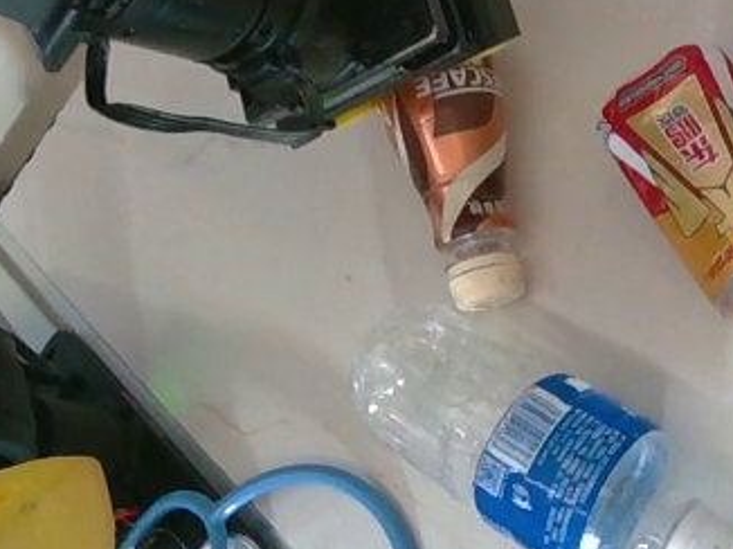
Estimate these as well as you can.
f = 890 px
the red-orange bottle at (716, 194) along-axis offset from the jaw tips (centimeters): 21.0
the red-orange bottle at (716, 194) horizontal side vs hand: right
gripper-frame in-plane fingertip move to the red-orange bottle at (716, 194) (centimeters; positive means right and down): 9.5, 7.0
